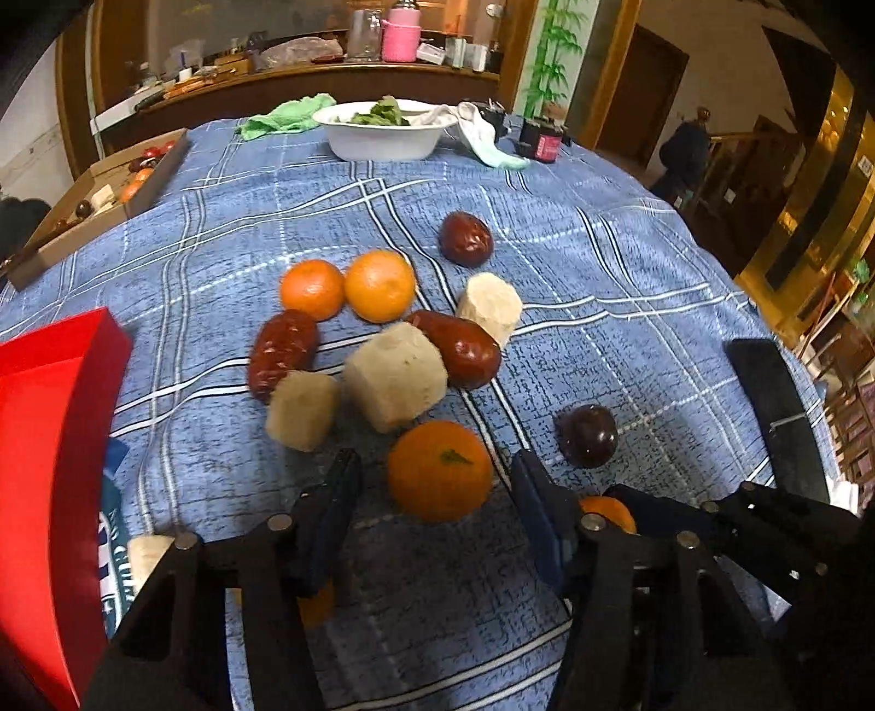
Tell me the x, y and z of the dark jar as seen from the camera, in metres, with x right, y down, z forward.
Answer: [0.138, -0.298, 0.356]
Measured from the camera, what are the coordinates of the tangerine along x right, y down, z forward? Please use metres.
Answer: [0.001, 0.031, 0.103]
